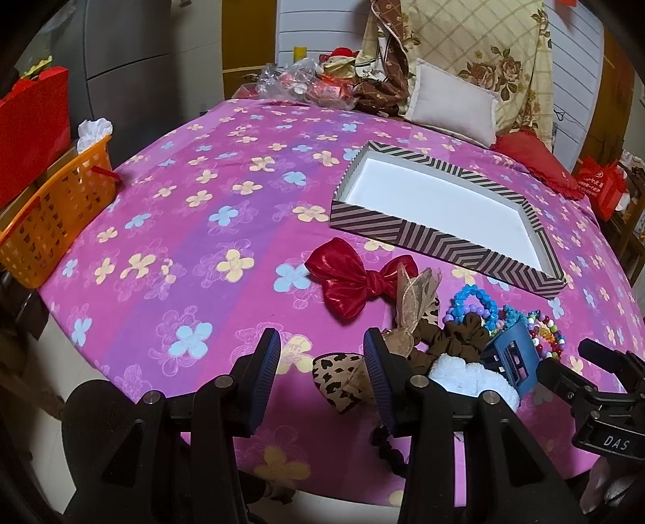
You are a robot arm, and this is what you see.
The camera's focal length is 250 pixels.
> What distance is the striped box located at 435,238 from the camera at?
(a) 24 millimeters
(b) 112 millimeters
(c) 52 millimeters
(d) 242 millimeters
d
> How far from the camera would you say the red bow located at 355,280 is?
(a) 213 millimeters
(b) 346 millimeters
a
> How far back from the lens is the leopard bow located at 339,377?
(a) 162 millimeters
(b) 315 millimeters
a
> Okay, how far behind the spot at 126,179 does the spot at 475,171 sit?
(a) 32 millimeters
(b) 53 millimeters
(c) 86 millimeters
(d) 20 millimeters
c
> Tell which is farther away: the spot at 481,94 or the spot at 367,426.
(a) the spot at 367,426
(b) the spot at 481,94
b
> Estimate the distance between the camera and the spot at 124,173.
(a) 93 millimeters
(b) 150 millimeters
(c) 390 millimeters
(d) 242 millimeters
c
> From the red bow located at 355,280, how far is the striped box located at 435,238?
(a) 105 millimeters
(b) 68 millimeters
a
